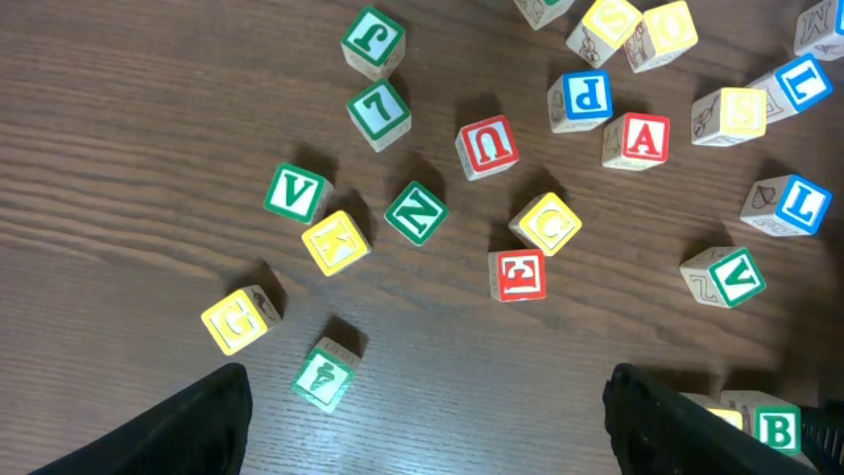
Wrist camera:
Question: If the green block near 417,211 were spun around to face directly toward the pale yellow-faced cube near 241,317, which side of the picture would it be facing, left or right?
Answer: left

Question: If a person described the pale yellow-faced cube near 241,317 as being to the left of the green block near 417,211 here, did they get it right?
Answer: yes

